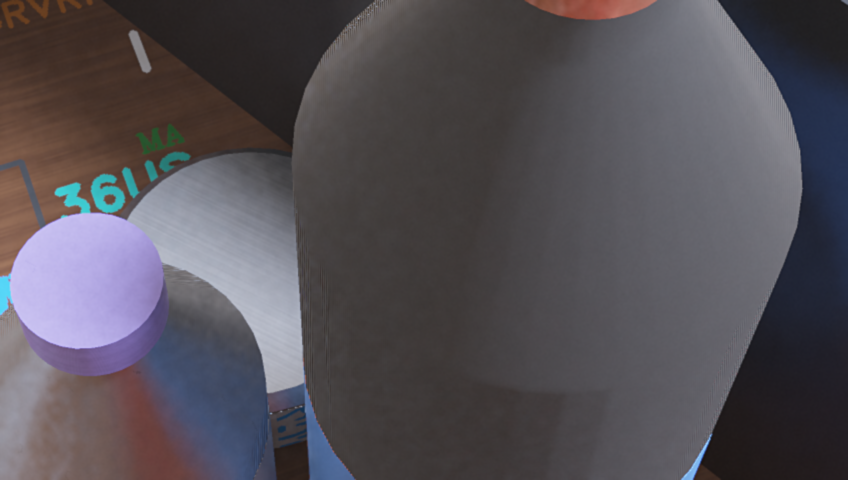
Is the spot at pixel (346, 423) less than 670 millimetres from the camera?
yes
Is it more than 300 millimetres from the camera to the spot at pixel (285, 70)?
yes
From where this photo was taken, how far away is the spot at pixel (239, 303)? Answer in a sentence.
The distance between the camera and the spot at pixel (239, 303) comes out to 534 millimetres.
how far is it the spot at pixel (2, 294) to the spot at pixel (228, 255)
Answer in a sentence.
Going straight from the spot at pixel (2, 294) to the spot at pixel (228, 255) covers 78 millimetres.
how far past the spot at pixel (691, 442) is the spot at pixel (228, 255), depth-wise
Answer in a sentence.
From the camera, the spot at pixel (228, 255) is more distant than the spot at pixel (691, 442) by 179 millimetres.
